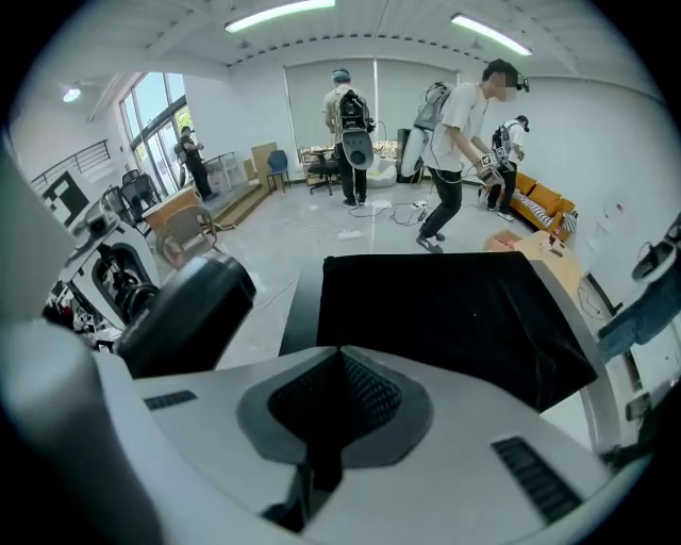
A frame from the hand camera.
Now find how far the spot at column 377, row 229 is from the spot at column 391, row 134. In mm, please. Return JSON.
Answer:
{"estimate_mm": 2648}
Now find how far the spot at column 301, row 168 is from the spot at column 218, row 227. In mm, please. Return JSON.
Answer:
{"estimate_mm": 2271}
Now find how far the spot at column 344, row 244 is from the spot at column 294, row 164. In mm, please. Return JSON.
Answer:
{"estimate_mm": 2882}
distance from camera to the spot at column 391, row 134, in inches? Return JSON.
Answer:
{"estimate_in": 106.4}
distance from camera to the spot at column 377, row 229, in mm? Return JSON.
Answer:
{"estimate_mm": 1718}
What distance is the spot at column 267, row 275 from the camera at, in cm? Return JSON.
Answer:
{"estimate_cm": 135.4}
